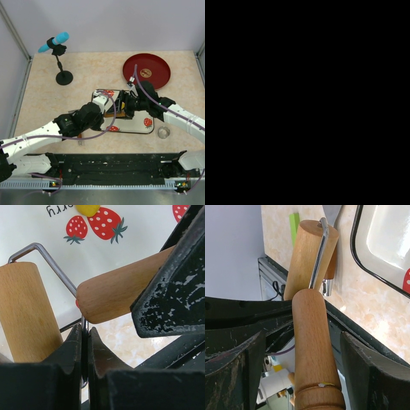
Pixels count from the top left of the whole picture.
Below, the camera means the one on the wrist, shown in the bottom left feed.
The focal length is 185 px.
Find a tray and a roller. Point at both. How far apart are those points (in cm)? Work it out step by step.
Tray: pixel (29, 226), depth: about 26.7 cm
Roller: pixel (24, 312), depth: about 12.6 cm
Gap across the image: about 12.7 cm
Depth gap = 26.7 - 12.6 = 14.1 cm
Distance = sqrt(gap across the image^2 + depth gap^2) = sqrt(12.7^2 + 14.1^2) = 19.0 cm
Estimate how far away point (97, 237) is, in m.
0.28
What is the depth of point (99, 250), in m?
0.28
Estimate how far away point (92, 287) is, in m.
0.10
